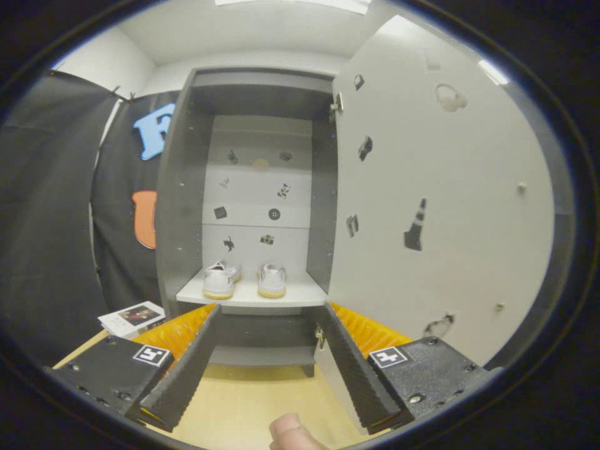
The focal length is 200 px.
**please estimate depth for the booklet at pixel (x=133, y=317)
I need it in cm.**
45.1 cm

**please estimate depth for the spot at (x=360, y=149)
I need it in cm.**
32.5 cm

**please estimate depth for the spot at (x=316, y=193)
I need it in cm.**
61.4 cm

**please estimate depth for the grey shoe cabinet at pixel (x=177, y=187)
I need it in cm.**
38.8 cm

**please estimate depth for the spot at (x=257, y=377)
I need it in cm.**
41.0 cm

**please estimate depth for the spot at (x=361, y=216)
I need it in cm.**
32.3 cm

